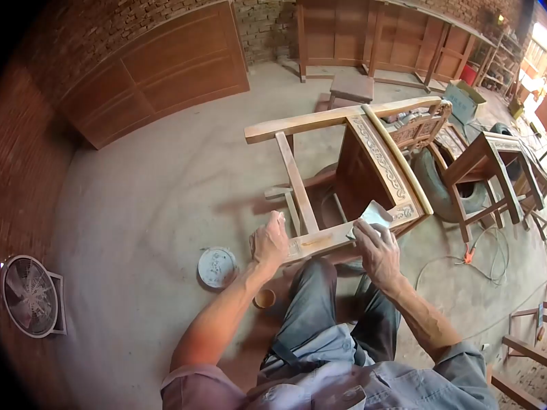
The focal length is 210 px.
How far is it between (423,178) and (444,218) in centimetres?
26.9

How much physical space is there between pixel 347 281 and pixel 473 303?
0.862m

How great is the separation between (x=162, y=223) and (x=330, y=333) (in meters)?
1.219

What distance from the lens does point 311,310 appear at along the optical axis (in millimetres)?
503

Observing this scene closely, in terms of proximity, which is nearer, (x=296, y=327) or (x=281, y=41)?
(x=296, y=327)

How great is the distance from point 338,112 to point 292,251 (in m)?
0.454

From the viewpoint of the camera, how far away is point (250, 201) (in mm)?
1183

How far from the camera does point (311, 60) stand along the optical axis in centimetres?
178.9

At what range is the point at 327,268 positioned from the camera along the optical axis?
0.563m

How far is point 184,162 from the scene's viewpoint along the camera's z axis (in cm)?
143.5

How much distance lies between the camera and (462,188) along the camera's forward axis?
98.8 centimetres

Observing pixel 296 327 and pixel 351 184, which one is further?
pixel 351 184

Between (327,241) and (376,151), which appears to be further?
(376,151)

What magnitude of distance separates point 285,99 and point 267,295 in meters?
1.439

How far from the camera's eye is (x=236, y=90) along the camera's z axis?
1.628m

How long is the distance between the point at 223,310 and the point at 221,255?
0.641m

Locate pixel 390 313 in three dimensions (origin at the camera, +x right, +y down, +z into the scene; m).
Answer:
(0.310, 0.293, 0.448)

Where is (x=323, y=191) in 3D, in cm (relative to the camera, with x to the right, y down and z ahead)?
(23.4, -6.3, 97.2)

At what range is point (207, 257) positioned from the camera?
93.8 centimetres

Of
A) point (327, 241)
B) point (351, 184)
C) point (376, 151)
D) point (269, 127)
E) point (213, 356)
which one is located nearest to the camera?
point (213, 356)

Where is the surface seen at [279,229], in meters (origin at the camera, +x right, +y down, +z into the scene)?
(0.011, 0.049, 0.430)

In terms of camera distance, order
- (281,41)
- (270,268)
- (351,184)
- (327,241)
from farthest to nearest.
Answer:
(281,41), (351,184), (327,241), (270,268)

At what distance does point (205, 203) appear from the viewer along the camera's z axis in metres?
1.227
